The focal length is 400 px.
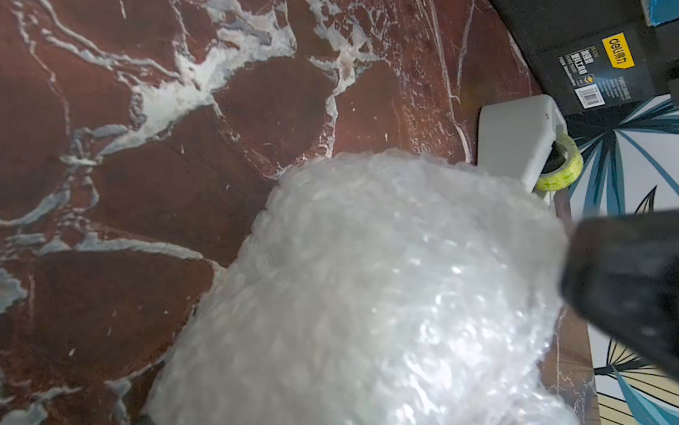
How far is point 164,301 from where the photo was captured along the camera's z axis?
0.126 metres

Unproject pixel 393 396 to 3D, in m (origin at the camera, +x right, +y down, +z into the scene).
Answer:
(0.009, 0.031, 0.076)

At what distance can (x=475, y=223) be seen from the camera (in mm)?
113

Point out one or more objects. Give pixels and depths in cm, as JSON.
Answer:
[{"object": "small grey tape dispenser", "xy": [517, 142], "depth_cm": 34.0}]

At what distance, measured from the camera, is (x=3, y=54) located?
0.093m

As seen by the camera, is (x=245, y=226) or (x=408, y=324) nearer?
(x=408, y=324)

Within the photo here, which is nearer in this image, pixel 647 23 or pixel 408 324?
pixel 408 324

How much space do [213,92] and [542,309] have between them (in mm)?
124

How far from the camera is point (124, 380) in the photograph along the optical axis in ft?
0.370

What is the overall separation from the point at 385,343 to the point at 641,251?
44mm

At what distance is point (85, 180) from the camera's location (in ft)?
0.355

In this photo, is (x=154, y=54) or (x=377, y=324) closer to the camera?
(x=377, y=324)

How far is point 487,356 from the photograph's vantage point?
95 mm

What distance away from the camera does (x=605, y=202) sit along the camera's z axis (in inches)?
24.09

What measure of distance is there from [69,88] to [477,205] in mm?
123

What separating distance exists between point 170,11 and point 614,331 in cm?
15.2

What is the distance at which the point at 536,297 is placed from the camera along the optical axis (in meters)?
0.107

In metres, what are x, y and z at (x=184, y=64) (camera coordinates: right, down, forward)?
(-0.058, -0.052, 0.141)
